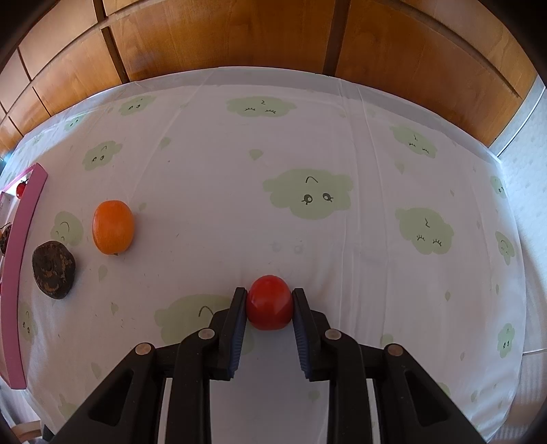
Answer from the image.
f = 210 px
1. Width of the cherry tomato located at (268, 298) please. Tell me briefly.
The width of the cherry tomato located at (268, 298) is 2.4cm.
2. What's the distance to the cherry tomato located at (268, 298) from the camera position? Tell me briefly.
The range from the camera to the cherry tomato located at (268, 298) is 10.4cm.
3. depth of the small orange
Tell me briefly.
Relative to the camera, the small orange sits at a depth of 11.3cm.
